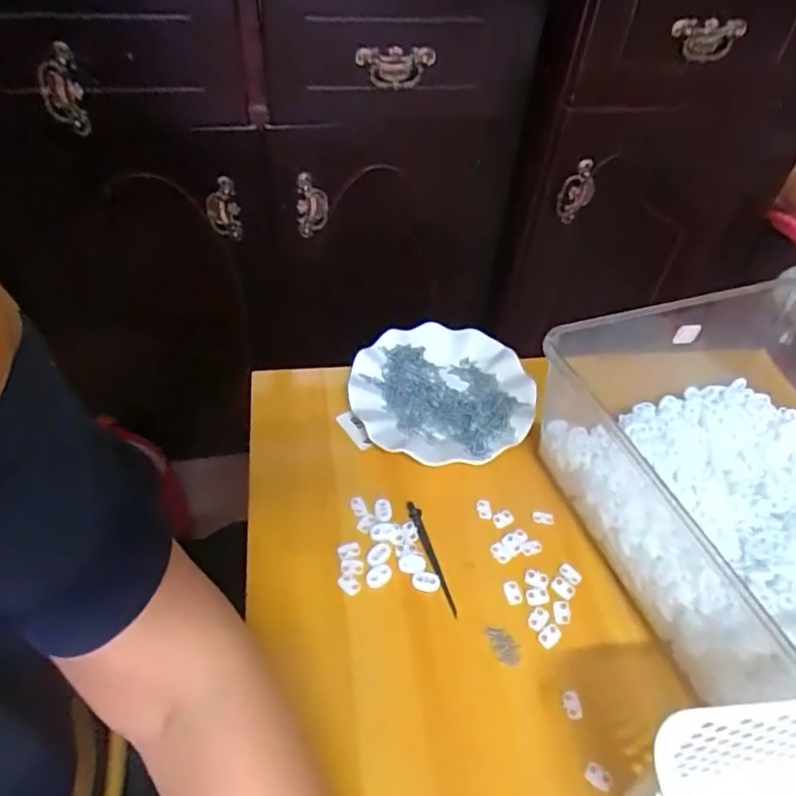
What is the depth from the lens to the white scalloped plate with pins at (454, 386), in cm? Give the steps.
Opposite edges: (347, 394), (537, 394)
Real size parallel to the image plane ≈ 19.3 cm
Apparent size = 537 - 347 = 190 px
Focal length ≈ 610 px
Distance from the camera = focal length × real size / apparent size = 610 × 19.3 / 190 = 62.0 cm
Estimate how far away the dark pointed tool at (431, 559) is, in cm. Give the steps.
Opposite edges: (413, 503), (455, 617)
Real size parallel to the image plane ≈ 10.1 cm
Apparent size = √((455 - 413)² + (617 - 503)²) = 121 px
Distance from the camera = focal length × real size / apparent size = 610 × 10.1 / 121 = 50.9 cm
